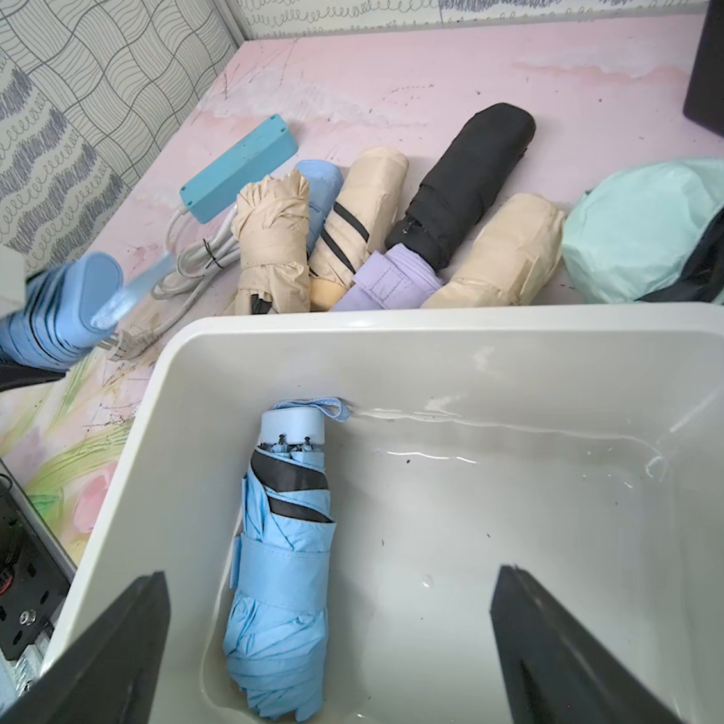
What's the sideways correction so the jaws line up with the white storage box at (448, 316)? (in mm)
About 56mm to the right, I think.
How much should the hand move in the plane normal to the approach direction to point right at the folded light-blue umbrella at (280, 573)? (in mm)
The gripper should go 29mm to the left and 143mm down.
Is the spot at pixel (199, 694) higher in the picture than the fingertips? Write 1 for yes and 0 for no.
0.
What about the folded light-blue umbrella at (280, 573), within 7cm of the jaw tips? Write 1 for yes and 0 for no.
0
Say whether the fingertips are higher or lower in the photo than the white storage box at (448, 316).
In the photo, the fingertips appear lower than the white storage box at (448, 316).
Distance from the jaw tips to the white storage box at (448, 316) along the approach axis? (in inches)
Roughly 4.8in.
